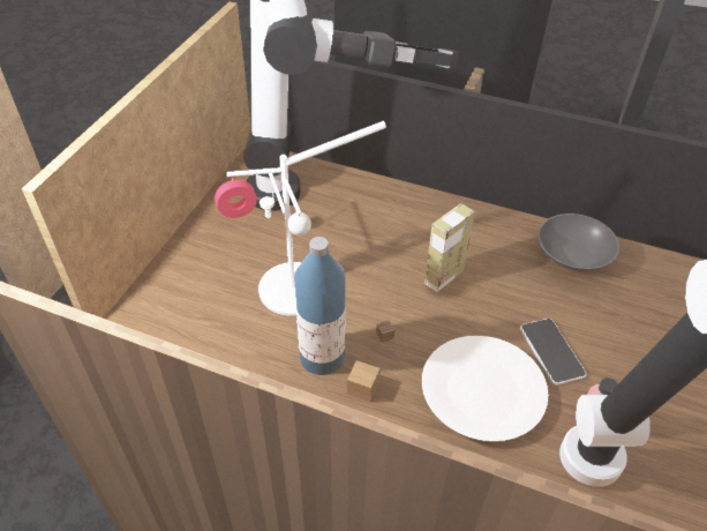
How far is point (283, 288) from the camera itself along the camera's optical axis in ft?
4.77

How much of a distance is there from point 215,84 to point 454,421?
91.1 centimetres

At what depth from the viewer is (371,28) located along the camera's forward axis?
9.159 feet

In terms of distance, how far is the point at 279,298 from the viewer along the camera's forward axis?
4.706 ft

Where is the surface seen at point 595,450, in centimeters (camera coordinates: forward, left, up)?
(113.9, -39.5, -30.2)

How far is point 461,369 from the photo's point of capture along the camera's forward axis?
4.367 feet

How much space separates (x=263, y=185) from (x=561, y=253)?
0.69 m

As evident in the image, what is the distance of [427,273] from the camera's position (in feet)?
4.79

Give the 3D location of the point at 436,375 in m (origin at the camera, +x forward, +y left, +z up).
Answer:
(1.310, -0.156, -0.208)

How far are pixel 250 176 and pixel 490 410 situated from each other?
800mm

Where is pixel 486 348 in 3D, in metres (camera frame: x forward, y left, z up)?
(1.355, -0.257, -0.160)

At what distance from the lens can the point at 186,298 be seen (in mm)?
1449

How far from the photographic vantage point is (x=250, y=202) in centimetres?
123.7

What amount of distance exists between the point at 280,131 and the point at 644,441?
937mm

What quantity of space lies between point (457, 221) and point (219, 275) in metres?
0.52

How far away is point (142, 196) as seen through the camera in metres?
1.42

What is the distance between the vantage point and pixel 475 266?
1.53 metres
